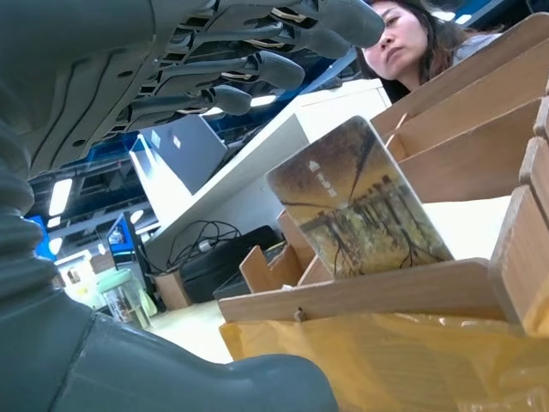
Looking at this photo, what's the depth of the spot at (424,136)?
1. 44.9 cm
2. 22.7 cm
2
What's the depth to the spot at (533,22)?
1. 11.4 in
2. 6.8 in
2
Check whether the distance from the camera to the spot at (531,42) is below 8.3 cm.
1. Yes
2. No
2
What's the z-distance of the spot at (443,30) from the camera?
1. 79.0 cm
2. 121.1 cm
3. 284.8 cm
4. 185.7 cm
1
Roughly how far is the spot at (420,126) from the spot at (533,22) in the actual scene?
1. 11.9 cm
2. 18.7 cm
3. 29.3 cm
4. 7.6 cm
4
